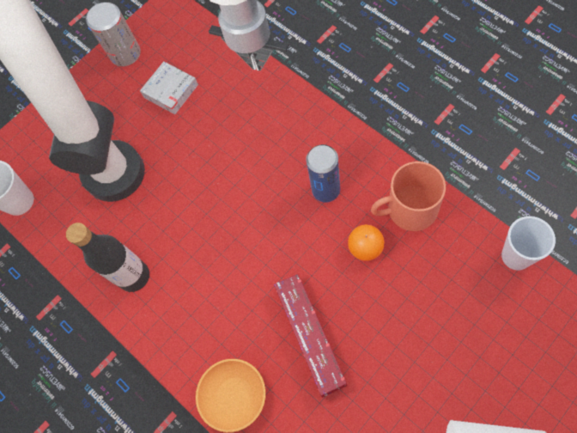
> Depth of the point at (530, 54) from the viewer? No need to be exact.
It's about 1877 millimetres away.
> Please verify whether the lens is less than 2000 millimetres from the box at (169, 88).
Yes.
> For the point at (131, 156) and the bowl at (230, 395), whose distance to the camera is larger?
The point at (131, 156) is further.
